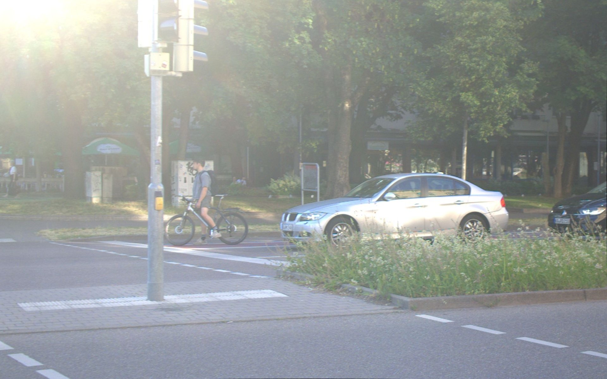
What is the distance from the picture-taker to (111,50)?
27.9m

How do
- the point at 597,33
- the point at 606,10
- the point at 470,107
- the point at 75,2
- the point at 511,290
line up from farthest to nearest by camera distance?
the point at 597,33, the point at 606,10, the point at 470,107, the point at 75,2, the point at 511,290

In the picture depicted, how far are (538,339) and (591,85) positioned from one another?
26459mm

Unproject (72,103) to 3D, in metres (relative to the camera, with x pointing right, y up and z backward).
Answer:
(-6.97, 2.48, -32.95)

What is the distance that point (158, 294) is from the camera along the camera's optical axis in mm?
11618

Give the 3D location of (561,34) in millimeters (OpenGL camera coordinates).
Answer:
(9232, 5352, -38519)

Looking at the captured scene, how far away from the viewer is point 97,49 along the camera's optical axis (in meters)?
28.2

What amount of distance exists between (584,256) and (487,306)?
8.65 ft

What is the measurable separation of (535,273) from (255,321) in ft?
10.1

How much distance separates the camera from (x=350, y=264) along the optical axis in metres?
12.5

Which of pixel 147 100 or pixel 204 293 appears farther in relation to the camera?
pixel 147 100

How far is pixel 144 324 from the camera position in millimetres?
9630

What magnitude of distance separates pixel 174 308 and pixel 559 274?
4168mm

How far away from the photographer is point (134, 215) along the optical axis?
3154 cm

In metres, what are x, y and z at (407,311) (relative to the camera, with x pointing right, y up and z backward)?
(1.04, -1.21, -10.54)

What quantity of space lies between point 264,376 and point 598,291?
511 centimetres

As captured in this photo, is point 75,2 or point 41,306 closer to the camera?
point 41,306

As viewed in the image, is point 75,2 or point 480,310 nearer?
point 480,310

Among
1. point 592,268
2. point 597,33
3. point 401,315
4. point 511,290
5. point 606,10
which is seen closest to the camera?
point 401,315

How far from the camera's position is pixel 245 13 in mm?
29006

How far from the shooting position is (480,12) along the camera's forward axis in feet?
97.1

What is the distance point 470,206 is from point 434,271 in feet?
31.2

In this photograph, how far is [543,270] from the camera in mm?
11548
